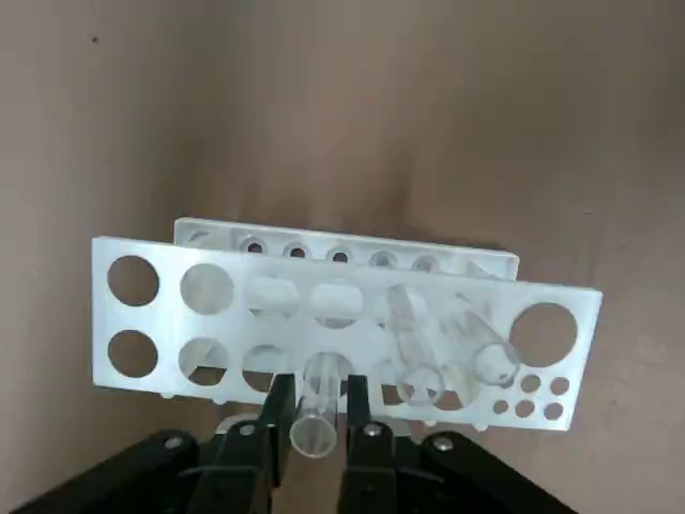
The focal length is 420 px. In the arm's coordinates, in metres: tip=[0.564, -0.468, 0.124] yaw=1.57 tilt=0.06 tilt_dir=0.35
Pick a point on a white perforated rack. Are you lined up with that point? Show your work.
White perforated rack: at (344, 322)
Spot straight below the gripper: (322, 397)
Error right in the picture ≈ 0.008 m
Error up in the picture ≈ 0.020 m
Picture right, in the arm's axes = (cos(yaw), sin(yaw)) = (cos(1.57), sin(1.57)) = (0.001, 1.000)
Picture up, in the arm's axes = (-sin(yaw), cos(yaw)) = (-1.000, 0.001)
Move = error right × picture right + error up × picture up = 0.008 × (0.001, 1.000) + 0.020 × (-1.000, 0.001) = (-0.020, 0.008) m
Goal = tip + move = (0.564, -0.468) + (-0.020, 0.008) = (0.544, -0.460) m
Distance to move = √((-0.020)² + 0.008²) = 0.022 m
Lined up (within 0.02 m)? 0.022 ≥ 0.02, so no
